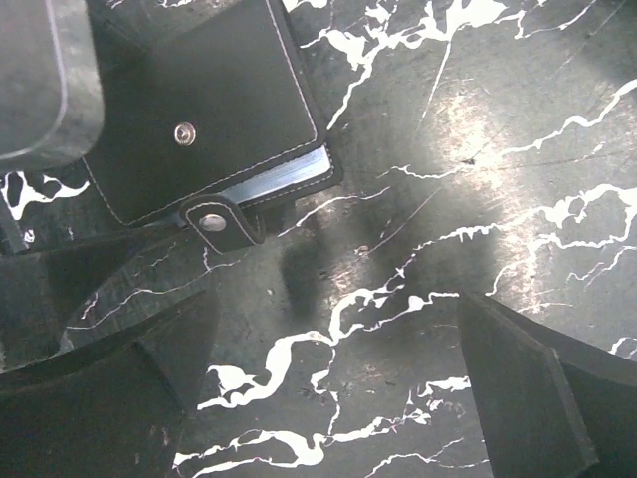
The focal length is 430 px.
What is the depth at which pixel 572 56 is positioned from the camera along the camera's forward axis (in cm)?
16.1

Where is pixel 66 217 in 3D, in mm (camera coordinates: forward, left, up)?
(222, 126, 11)

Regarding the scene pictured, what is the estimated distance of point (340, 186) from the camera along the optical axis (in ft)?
0.617

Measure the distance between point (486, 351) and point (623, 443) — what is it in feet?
0.189

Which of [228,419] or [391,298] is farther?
[228,419]

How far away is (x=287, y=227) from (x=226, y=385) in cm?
8.5

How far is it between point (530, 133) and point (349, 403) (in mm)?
142

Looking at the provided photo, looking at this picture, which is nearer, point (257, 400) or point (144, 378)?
point (144, 378)

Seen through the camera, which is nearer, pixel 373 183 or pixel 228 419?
pixel 373 183

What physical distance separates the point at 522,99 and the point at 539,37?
2.4 centimetres

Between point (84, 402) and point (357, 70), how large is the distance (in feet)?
0.507

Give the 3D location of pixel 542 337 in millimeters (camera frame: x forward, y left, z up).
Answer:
(91, -49, -21)

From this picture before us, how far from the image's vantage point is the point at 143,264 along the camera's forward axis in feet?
0.706

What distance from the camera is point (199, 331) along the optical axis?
5.26 inches

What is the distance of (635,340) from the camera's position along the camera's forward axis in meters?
0.168

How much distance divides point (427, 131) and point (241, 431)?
16.7cm

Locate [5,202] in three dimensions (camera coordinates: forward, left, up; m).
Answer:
(0.248, 0.173, 0.020)

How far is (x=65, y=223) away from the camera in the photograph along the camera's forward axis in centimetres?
22.2

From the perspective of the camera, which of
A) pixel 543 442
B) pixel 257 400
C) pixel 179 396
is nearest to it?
pixel 543 442

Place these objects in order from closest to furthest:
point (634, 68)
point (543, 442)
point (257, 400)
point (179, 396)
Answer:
point (543, 442) < point (179, 396) < point (634, 68) < point (257, 400)

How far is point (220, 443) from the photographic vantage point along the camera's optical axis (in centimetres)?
21.9

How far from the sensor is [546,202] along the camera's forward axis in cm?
17.0

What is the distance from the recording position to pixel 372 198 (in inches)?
7.31
